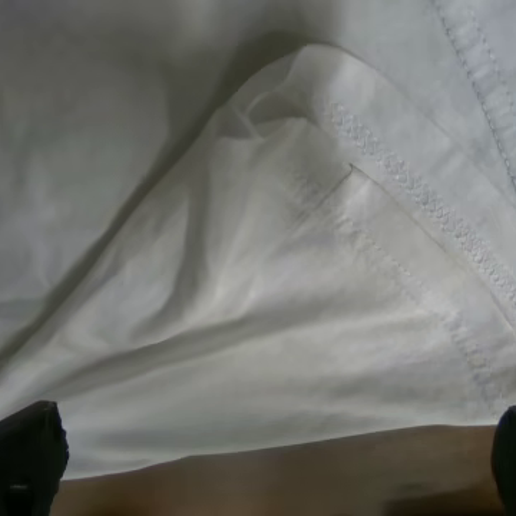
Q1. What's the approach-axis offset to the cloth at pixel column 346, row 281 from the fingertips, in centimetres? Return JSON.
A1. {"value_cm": 8}

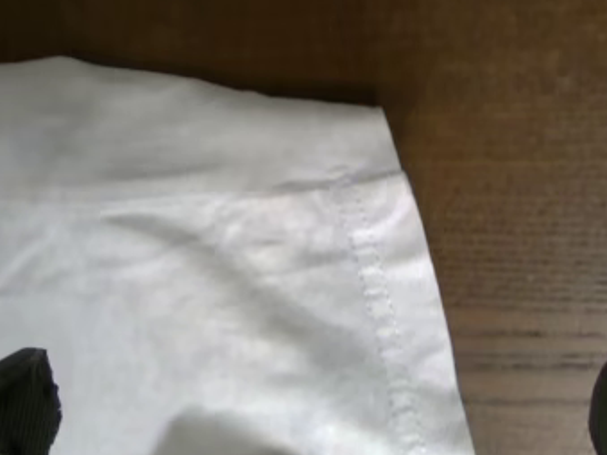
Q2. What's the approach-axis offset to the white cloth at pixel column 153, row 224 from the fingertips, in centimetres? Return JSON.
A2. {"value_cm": 8}

